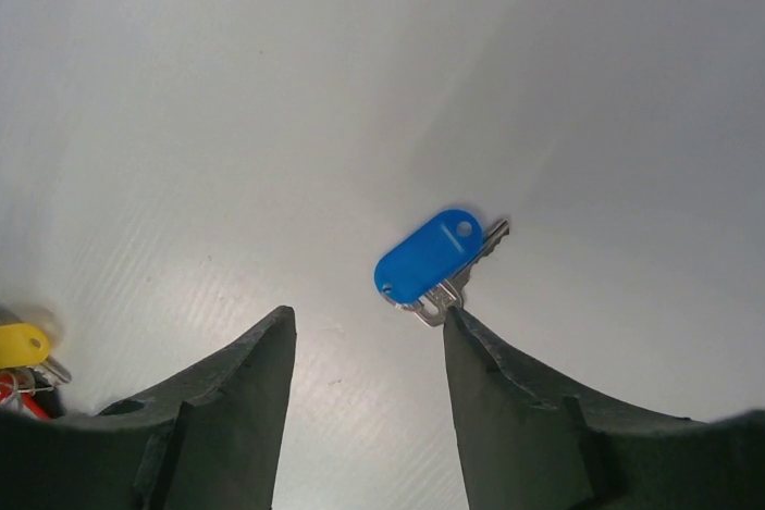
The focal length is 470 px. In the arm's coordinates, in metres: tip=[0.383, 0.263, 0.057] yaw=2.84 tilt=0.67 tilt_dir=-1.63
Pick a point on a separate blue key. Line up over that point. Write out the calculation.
Separate blue key: at (439, 249)
Going straight down, the gripper lands at: (388, 277)
Offset right in the picture ≈ 0.020 m
Offset up in the picture ≈ 0.013 m
Picture right, in the arm's axes = (cos(yaw), sin(yaw)) = (cos(2.84), sin(2.84)) = (-0.955, 0.297)
Picture up, in the arm's axes = (-sin(yaw), cos(yaw)) = (-0.297, -0.955)
Move = offset right · picture right + offset up · picture up = 0.020 · (-0.955, 0.297) + 0.013 · (-0.297, -0.955) = (-0.023, -0.006) m
Target = tip + move = (0.383, 0.263) + (-0.023, -0.006) = (0.360, 0.257) m
Distance to move = √((-0.023)² + (-0.006)²) = 0.024 m
Lined up before the move (within 0.02 m)? 0.024 ≥ 0.02, so no
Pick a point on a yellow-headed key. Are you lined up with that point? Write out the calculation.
Yellow-headed key: at (9, 345)
Going straight down, the gripper lands at: (388, 277)
Offset right in the picture ≈ -0.182 m
Offset up in the picture ≈ -0.041 m
Picture right, in the arm's axes = (cos(yaw), sin(yaw)) = (cos(2.84), sin(2.84)) = (-0.955, 0.297)
Picture up, in the arm's axes = (-sin(yaw), cos(yaw)) = (-0.297, -0.955)
Move = offset right · picture right + offset up · picture up = -0.182 · (-0.955, 0.297) + (-0.041) · (-0.297, -0.955) = (0.186, -0.015) m
Target = tip + move = (0.383, 0.263) + (0.186, -0.015) = (0.569, 0.248) m
Distance to move = √(0.186² + (-0.015)²) = 0.187 m
Lined up (within 0.02 m)? 0.187 ≥ 0.02, so no
